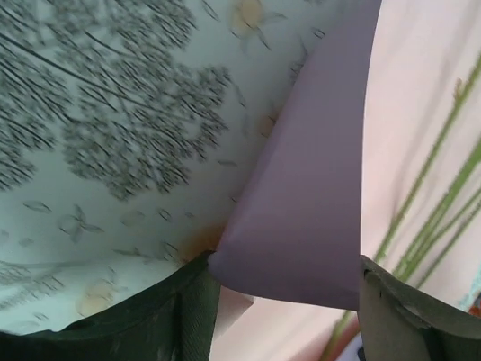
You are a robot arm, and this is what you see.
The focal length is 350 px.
Q1. How much more must the gripper move forward for its fingers to be level with the thin stalks @ x=463, y=175?
1) 6.1 cm
2) 10.2 cm
3) 17.1 cm
A1. 3) 17.1 cm

Q2. How much more must the gripper move forward for its fingers to be level with the paper @ x=304, y=205?
A2. 0.8 cm

Q3. Determine the left-right offset of the paper @ x=304, y=205 from the fingertips.
A3. Right: 0.7 cm

